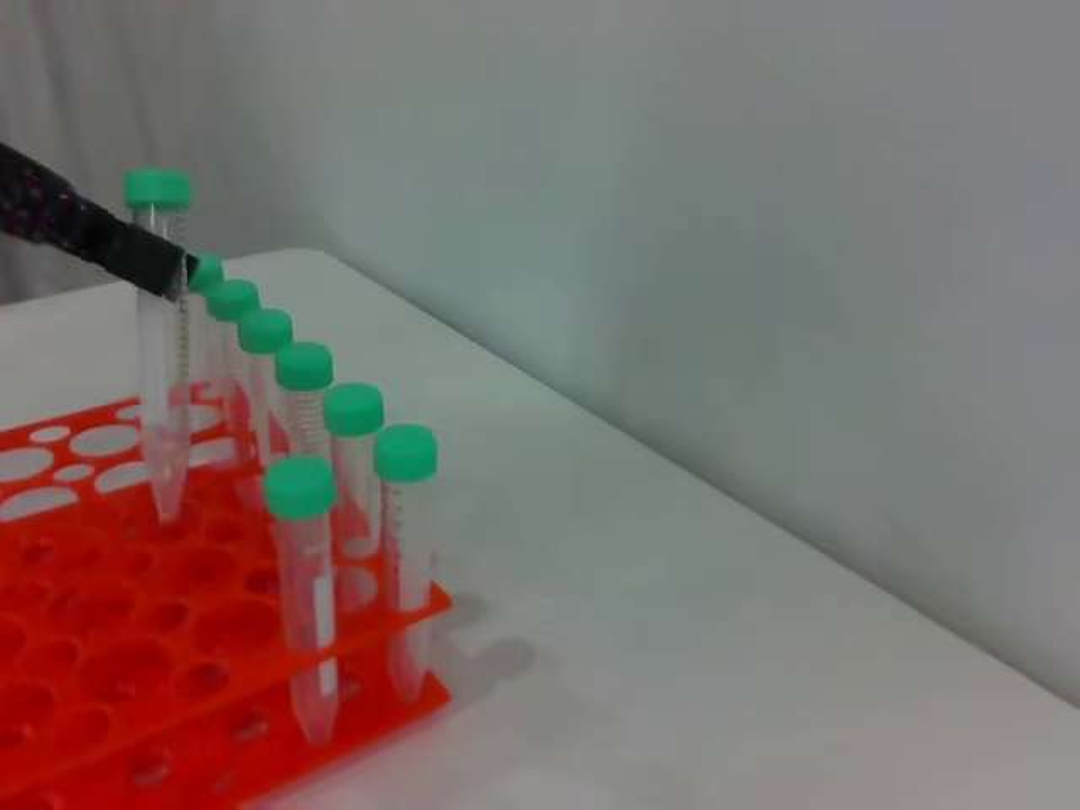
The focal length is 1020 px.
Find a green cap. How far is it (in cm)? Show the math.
Position in the image: (407, 451)
Opposite edges: (375, 453), (436, 453)
Apparent size = 436 - 375 = 61 px
Physical size ≈ 2.0 cm
Distance = focal length × physical size / apparent size = 1020 × 2.0 / 61 = 33.4 cm
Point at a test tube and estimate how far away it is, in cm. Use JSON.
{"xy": [297, 488], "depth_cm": 31.9}
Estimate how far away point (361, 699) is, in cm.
39.8
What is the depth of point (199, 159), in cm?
97.8
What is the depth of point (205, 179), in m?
0.982
